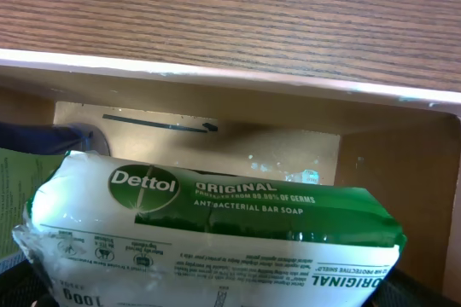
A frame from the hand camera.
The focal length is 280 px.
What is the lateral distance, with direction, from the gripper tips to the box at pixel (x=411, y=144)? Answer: right by 0.071 m
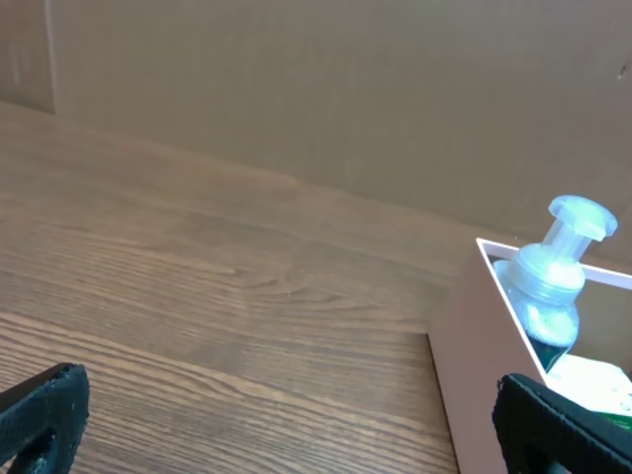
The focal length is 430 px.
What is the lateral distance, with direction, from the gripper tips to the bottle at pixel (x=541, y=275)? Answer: right by 0.154 m
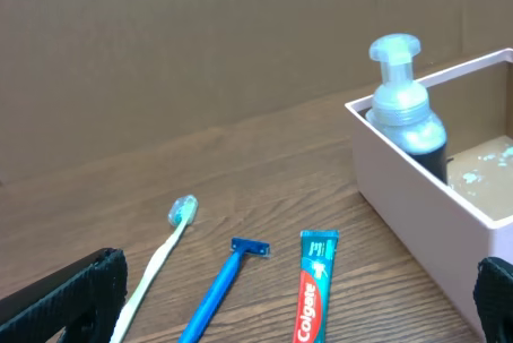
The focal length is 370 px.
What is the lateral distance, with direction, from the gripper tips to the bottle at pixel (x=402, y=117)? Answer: right by 0.075 m
